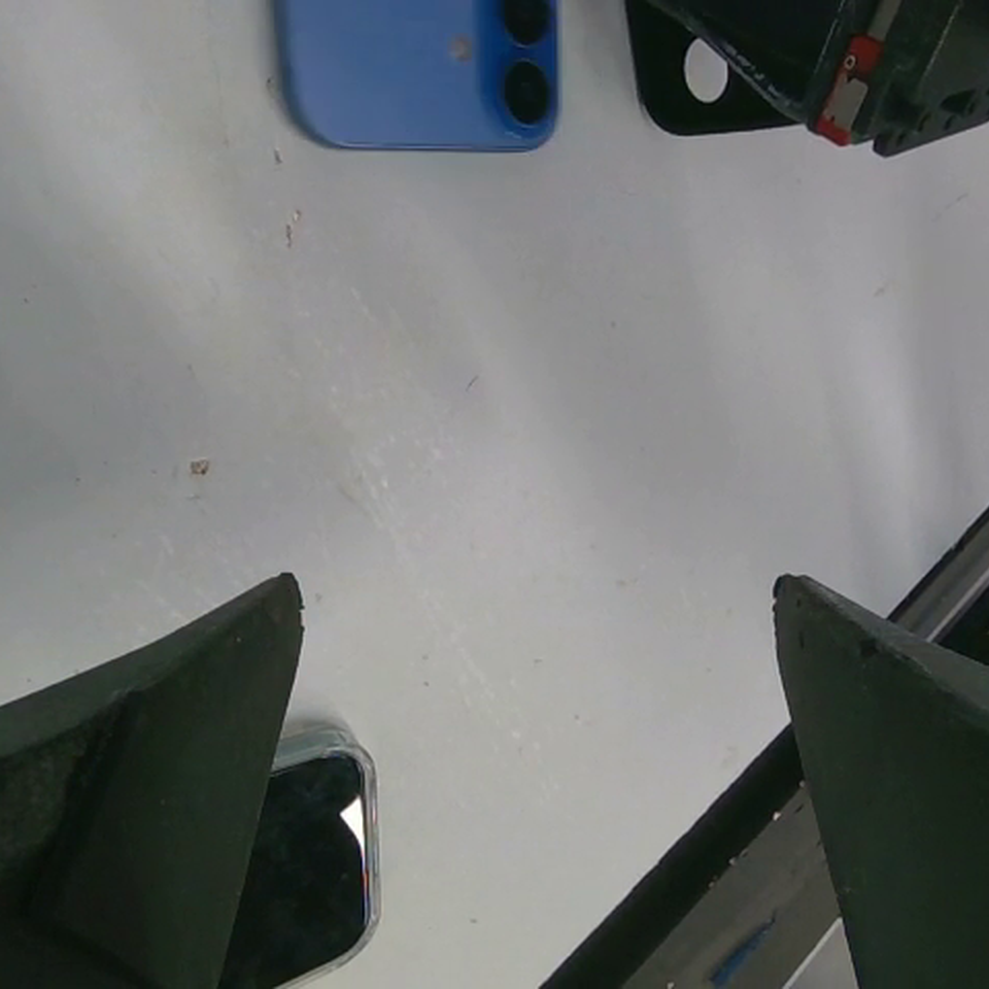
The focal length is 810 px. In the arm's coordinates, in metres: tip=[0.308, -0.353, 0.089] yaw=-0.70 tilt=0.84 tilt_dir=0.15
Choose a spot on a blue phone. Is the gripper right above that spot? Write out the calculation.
Blue phone: pixel (380, 73)
Where the gripper would land: (360, 501)
Gap right in the image ≈ 0.007 m
Gap up in the image ≈ 0.100 m
Image right, in the arm's axes = (cos(yaw), sin(yaw)) = (cos(-0.70), sin(-0.70)) = (0.765, -0.644)
Image up, in the arm's axes = (-sin(yaw), cos(yaw)) = (0.644, 0.765)
Move = gap right × image right + gap up × image up = 0.007 × (0.765, -0.644) + 0.100 × (0.644, 0.765) = (0.070, 0.072) m
Target = tip + move = (0.308, -0.353) + (0.070, 0.072) = (0.378, -0.281) m
Length of the move = √(0.070² + 0.072²) = 0.100 m
Lined up (within 0.02 m)? 0.100 ≥ 0.02, so no
